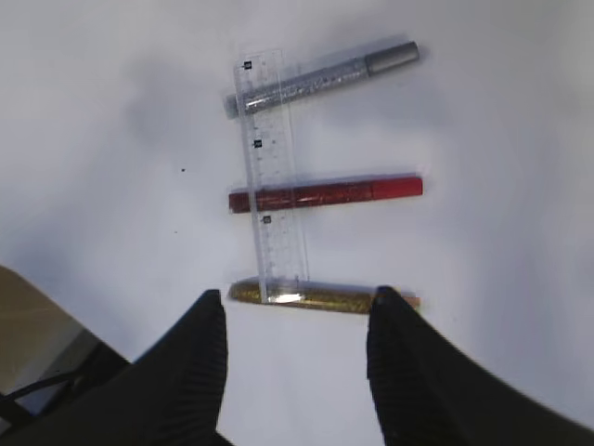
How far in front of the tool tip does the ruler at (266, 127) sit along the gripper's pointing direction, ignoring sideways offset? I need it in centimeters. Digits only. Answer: 20.2
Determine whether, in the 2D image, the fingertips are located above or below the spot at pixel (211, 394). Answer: above
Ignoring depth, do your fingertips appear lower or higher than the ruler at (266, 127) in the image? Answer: lower
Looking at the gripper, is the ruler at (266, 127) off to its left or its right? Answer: left
